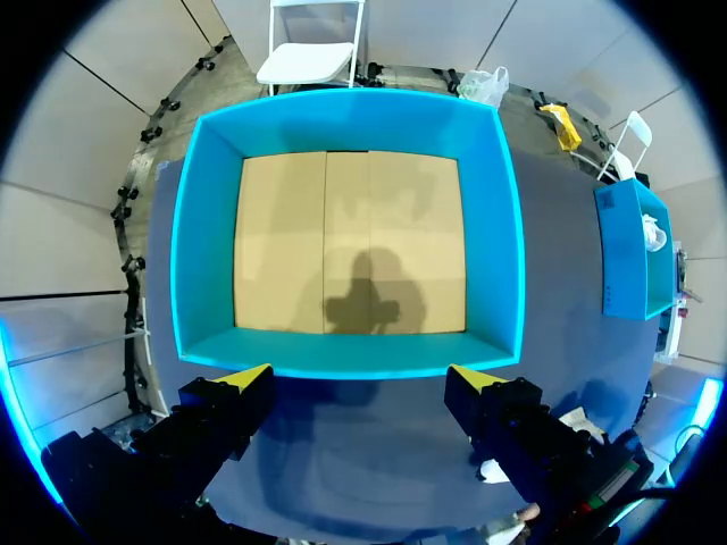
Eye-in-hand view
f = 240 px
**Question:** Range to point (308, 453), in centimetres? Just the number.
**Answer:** 34.3

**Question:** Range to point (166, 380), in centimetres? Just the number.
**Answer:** 34.1

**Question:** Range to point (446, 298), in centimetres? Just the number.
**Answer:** 33.9

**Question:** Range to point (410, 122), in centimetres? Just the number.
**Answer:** 25.8

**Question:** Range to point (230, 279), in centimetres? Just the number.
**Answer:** 32.8

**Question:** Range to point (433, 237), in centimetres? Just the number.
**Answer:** 34.0

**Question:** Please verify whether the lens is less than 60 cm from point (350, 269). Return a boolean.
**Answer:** true

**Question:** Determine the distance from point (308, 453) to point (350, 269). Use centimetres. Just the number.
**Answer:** 33.9

